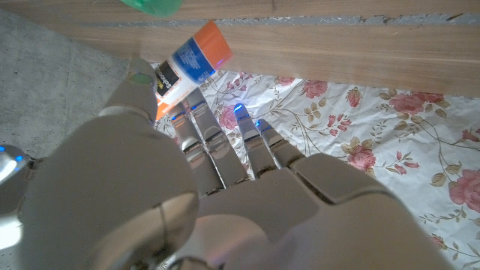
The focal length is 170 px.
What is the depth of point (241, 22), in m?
0.28
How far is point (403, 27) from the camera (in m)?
0.21
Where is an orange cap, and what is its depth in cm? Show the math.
Pixel: (211, 40)
Edge pixels: (203, 52), (223, 38)
Apparent size = sqrt((223 - 203)^2 + (52 - 38)^2) = 24 px
True size ≈ 1.6 cm
Distance from the camera = focal length * true size / apparent size = 170 * 1.6 / 24 = 11.3 cm
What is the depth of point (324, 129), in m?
0.45
